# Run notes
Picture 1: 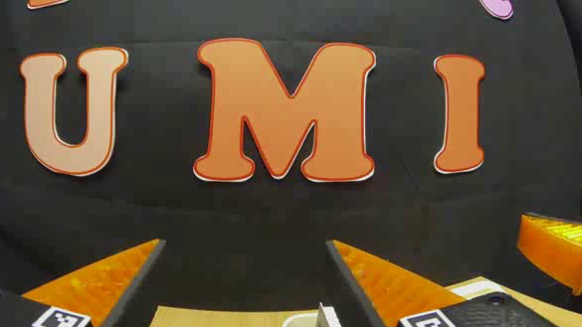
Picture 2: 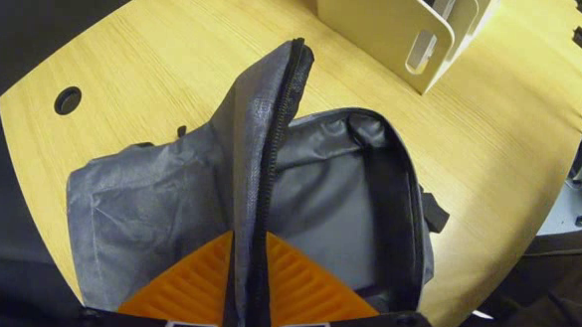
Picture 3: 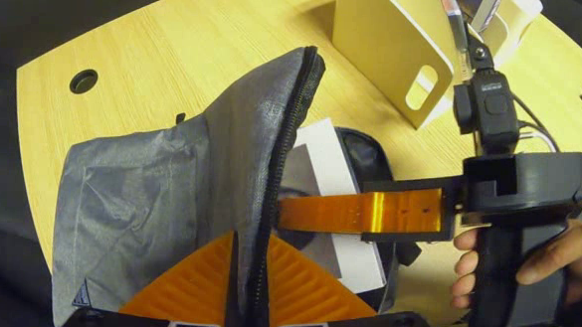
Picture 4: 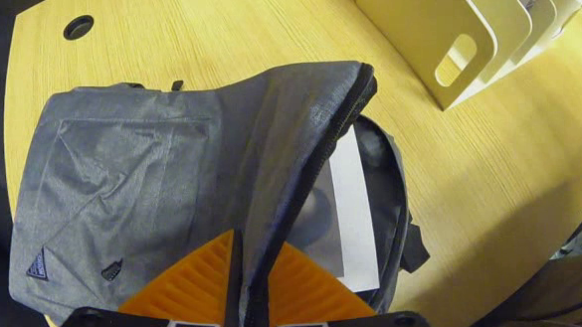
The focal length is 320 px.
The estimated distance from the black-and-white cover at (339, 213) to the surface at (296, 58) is 22 centimeters.
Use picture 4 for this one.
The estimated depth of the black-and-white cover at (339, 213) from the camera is 27 centimeters.
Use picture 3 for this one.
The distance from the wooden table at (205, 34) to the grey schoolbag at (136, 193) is 33 centimeters.
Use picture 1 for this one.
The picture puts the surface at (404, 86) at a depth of 67 centimeters.
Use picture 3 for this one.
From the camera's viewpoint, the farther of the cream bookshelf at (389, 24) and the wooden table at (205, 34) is the wooden table.
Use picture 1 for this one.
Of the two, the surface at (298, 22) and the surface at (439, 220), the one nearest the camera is the surface at (298, 22).
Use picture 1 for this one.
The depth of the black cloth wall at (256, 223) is 68 centimeters.
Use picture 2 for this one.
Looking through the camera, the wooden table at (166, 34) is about 44 centimeters away.
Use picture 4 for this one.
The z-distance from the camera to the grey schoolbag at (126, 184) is 27 centimeters.
